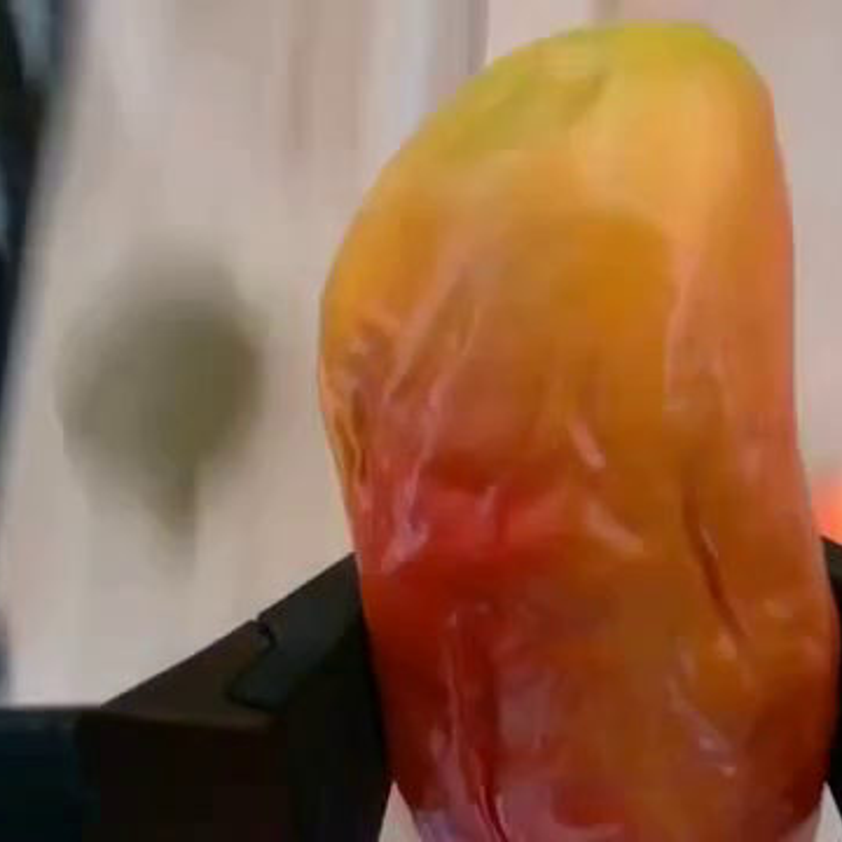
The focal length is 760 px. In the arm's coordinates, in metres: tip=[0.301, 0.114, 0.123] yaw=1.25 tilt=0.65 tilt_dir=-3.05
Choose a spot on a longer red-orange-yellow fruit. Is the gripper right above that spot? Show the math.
Longer red-orange-yellow fruit: at (571, 445)
Spot straight below the gripper: (587, 554)
Error right in the image ≈ 0.008 m (measured in the arm's xy plane; from this camera angle, the point appears left of the landing spot)
Error up in the image ≈ 0.007 m
Image right, in the arm's axes = (cos(yaw), sin(yaw)) = (cos(1.25), sin(1.25)) = (0.315, 0.949)
Image up, in the arm's axes = (-sin(yaw), cos(yaw)) = (-0.949, 0.315)
Move = error right × image right + error up × image up = 0.008 × (0.315, 0.949) + 0.007 × (-0.949, 0.315) = (-0.004, 0.010) m
Target = tip + move = (0.301, 0.114) + (-0.004, 0.010) = (0.297, 0.124) m
Distance to move = √((-0.004)² + 0.010²) = 0.011 m
Lined up (within 0.02 m)? 0.011 < 0.02, so yes
